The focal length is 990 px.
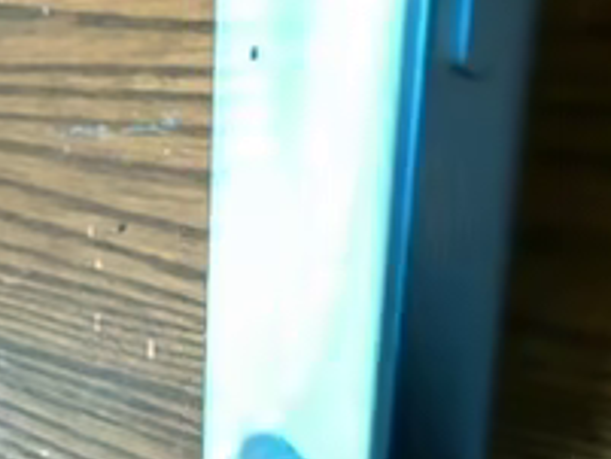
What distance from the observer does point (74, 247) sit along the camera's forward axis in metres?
0.16

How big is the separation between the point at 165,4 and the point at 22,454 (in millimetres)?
95

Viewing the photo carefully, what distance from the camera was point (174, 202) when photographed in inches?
5.78

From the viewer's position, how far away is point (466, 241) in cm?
7.2

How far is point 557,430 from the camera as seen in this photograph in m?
0.11

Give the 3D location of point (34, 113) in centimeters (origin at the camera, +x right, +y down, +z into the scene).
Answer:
(-4.6, -1.9, 16.4)

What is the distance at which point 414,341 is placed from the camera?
70 mm

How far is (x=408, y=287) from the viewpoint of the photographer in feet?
0.23

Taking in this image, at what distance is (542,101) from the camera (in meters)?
0.11

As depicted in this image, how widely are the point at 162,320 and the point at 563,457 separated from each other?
0.07 m

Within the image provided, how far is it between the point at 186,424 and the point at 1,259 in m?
0.05

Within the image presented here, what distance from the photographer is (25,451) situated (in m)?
0.19

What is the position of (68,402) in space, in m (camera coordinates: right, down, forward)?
(-0.042, 0.031, 0.174)
